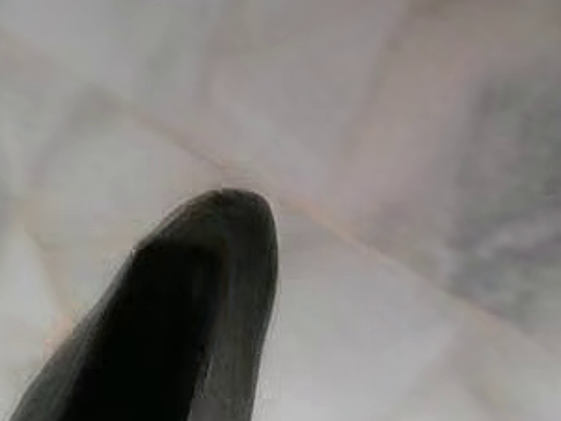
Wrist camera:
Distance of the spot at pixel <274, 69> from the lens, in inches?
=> The spot at pixel <274, 69> sits about 27.5 inches away.
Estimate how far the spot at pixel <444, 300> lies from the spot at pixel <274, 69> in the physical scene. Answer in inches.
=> Roughly 10.2 inches.
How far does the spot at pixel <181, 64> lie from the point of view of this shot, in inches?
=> The camera is 28.8 inches from the spot at pixel <181, 64>.
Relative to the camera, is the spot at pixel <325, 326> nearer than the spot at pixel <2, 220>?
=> yep
